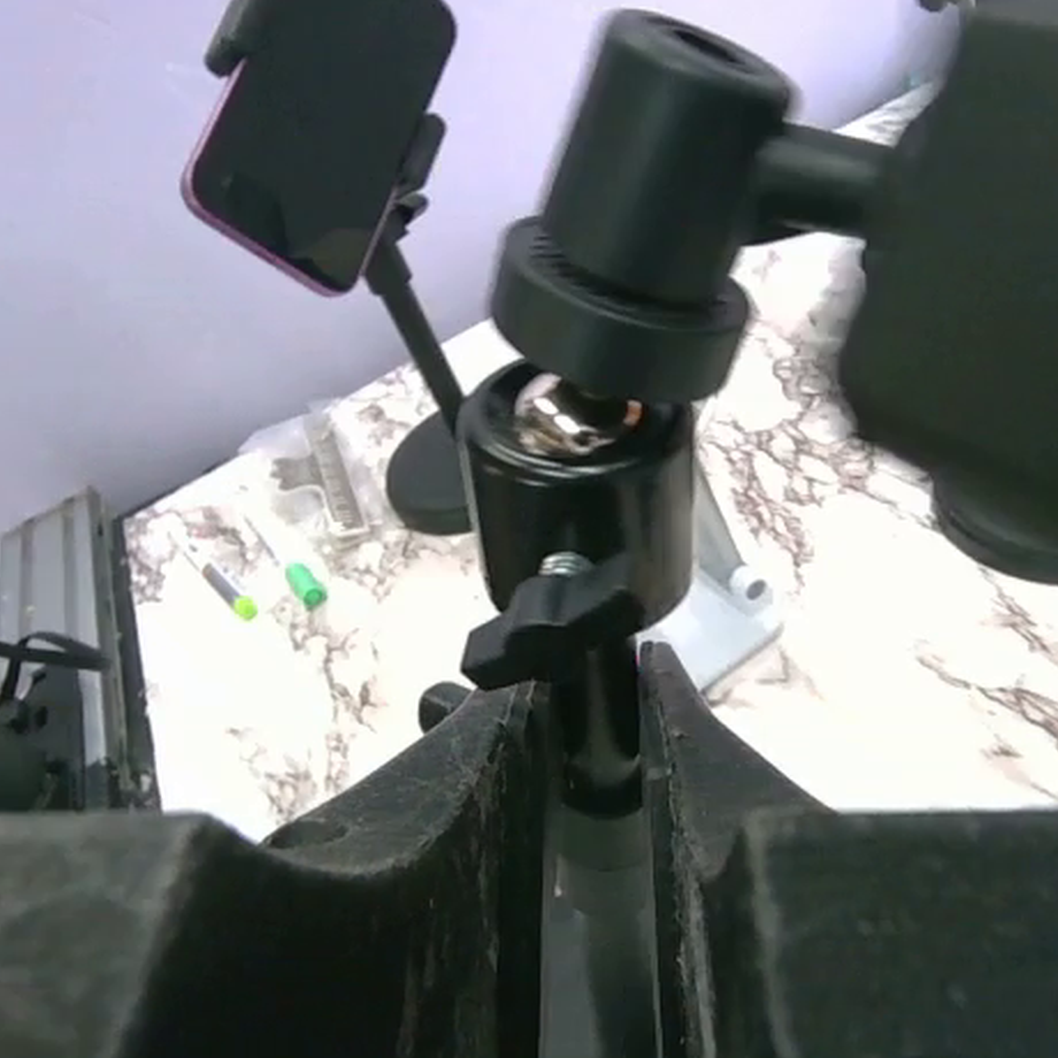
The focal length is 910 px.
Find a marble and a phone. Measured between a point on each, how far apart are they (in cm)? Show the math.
Marble: pixel (930, 679), depth ≈ 33.2 cm
Phone: pixel (295, 166), depth ≈ 34.0 cm
Offset across the image ≈ 30.6 cm
Depth offset = 34.0 - 33.2 = 0.8 cm
Straight-line distance = √(offset across the image² + depth offset²) = √(30.6² + 0.8²) = 30.6 cm
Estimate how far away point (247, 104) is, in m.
0.325
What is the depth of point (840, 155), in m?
0.084
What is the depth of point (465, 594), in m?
0.442
